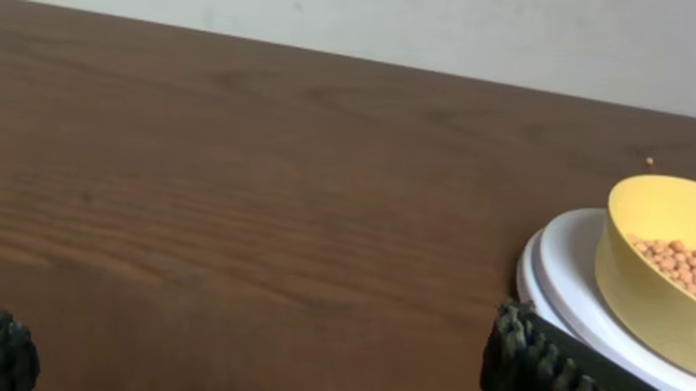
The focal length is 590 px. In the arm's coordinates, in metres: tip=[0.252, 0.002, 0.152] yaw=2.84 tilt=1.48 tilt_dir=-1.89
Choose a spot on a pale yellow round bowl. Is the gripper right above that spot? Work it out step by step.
Pale yellow round bowl: at (664, 207)
Where the gripper would land: below the picture
Error right in the picture ≈ 0.253 m
Error up in the picture ≈ 0.206 m
Picture right, in the arm's axes = (cos(yaw), sin(yaw)) = (cos(2.84), sin(2.84)) = (-0.955, 0.297)
Picture up, in the arm's axes = (-sin(yaw), cos(yaw)) = (-0.297, -0.955)
Move = error right · picture right + error up · picture up = 0.253 · (-0.955, 0.297) + 0.206 · (-0.297, -0.955) = (-0.303, -0.122) m
New position = tip + move = (0.252, 0.002) + (-0.303, -0.122) = (-0.051, -0.120) m
Distance to move = √((-0.303)² + (-0.122)²) = 0.327 m
Lined up (within 0.02 m)? 0.327 ≥ 0.02, so no
